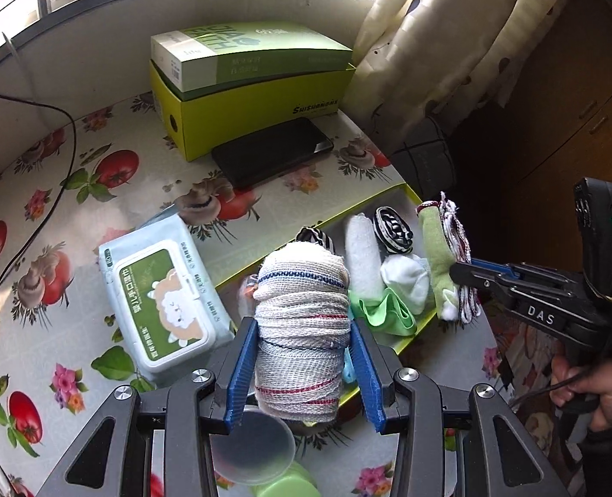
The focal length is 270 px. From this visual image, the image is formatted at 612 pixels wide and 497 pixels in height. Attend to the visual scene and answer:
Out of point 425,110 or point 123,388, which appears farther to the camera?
point 425,110

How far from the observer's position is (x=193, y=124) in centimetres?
26.1

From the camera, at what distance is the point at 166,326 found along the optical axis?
17.0 cm

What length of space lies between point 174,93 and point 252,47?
3.92 inches

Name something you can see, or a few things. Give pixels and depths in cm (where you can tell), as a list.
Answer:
- clear lid (253, 447)
- light-green cloth (385, 313): 24.5 cm
- yellow-green box (251, 88): 26.7 cm
- rolled grey-white cloth (301, 326): 10.7 cm
- yellow-edged tray (407, 190): 34.1 cm
- green pot (288, 496)

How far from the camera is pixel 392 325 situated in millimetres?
259

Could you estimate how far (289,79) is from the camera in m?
0.288

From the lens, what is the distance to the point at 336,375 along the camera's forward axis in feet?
0.352

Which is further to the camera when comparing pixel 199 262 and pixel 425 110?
pixel 425 110

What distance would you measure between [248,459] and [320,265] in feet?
0.546

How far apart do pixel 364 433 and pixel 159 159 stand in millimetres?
413

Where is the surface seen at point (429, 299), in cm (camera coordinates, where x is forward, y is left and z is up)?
(27.5, -14.1, -5.6)

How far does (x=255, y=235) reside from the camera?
29.0cm

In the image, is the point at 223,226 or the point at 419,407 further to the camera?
the point at 223,226

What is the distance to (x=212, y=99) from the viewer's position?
0.245 m

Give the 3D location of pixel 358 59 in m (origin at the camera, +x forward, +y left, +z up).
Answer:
(0.384, -0.095, 0.342)

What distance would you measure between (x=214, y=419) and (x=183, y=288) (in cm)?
14.2

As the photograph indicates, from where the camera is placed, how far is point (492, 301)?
84.2 cm
